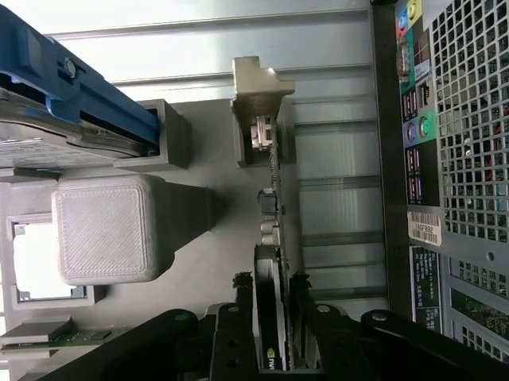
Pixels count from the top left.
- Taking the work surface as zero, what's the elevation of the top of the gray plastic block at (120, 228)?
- about 14.3 centimeters
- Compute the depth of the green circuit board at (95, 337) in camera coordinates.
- about 20.5 centimeters
